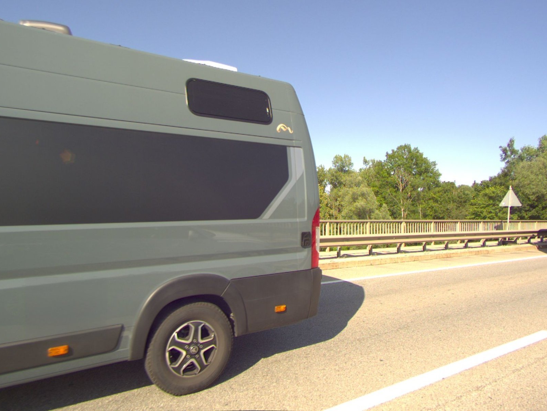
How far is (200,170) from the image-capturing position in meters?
2.70

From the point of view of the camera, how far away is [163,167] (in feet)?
8.29

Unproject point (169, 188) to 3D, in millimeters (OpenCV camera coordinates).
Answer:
(-816, -128, 2593)

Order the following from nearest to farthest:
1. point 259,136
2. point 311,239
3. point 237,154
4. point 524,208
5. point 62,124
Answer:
1. point 62,124
2. point 237,154
3. point 259,136
4. point 311,239
5. point 524,208

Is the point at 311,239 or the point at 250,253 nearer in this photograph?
the point at 250,253

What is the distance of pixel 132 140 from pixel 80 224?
0.68m

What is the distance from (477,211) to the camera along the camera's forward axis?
181 feet

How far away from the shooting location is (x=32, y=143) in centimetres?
212

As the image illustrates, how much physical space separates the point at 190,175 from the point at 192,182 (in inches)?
2.8

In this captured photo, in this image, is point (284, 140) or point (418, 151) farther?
point (418, 151)

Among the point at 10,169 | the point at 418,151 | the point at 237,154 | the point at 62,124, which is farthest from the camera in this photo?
the point at 418,151

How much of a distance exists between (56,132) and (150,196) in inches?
28.8

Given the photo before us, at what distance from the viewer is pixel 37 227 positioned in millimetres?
2082

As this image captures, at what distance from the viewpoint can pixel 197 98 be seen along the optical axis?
110 inches

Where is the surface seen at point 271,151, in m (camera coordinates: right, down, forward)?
(-0.02, -0.48, 3.07)

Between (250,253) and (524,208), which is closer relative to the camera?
(250,253)

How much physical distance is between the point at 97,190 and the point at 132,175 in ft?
0.87

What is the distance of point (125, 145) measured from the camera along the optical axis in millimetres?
2415

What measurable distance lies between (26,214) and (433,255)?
1147 cm

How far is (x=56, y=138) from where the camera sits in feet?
7.22

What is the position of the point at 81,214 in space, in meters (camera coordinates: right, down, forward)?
(-1.32, 0.06, 2.26)

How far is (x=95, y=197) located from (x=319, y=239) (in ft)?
6.84

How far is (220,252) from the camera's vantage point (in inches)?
111
